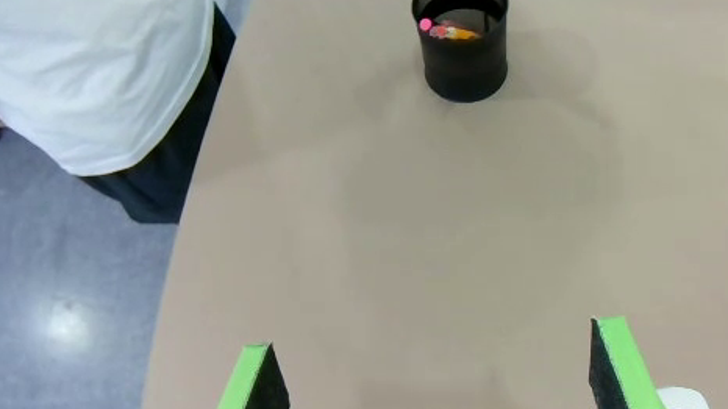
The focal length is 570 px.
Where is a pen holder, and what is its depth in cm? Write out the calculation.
Position in the image: (461, 3)
Edge pixels: (419, 35), (505, 35)
Size in the image = 505 − 419 = 86 px
Real size ≈ 7.3 cm
Distance = focal length × real size / size in the image = 570 × 7.3 / 86 = 48.4 cm
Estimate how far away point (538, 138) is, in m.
0.519
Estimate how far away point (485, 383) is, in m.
0.442
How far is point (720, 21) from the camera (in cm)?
54.8
